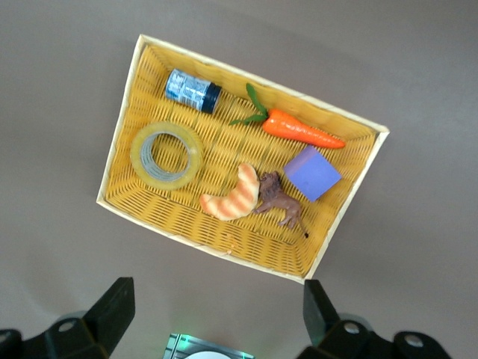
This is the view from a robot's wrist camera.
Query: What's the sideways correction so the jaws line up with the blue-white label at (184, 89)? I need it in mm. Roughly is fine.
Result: 71 to the left
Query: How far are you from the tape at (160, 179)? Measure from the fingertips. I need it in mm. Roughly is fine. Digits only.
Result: 344
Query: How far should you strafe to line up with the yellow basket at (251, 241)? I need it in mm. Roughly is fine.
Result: 33 to the right
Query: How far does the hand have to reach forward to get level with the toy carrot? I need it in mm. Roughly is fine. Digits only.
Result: 308
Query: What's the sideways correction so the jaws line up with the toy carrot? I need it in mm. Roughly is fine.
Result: 77 to the right
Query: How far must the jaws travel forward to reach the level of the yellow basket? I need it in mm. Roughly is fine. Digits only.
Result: 353
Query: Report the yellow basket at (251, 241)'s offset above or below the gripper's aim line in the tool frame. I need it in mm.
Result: 91 down
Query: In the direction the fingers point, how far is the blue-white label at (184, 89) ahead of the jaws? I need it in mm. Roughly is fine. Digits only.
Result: 292
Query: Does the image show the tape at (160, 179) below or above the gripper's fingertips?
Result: above
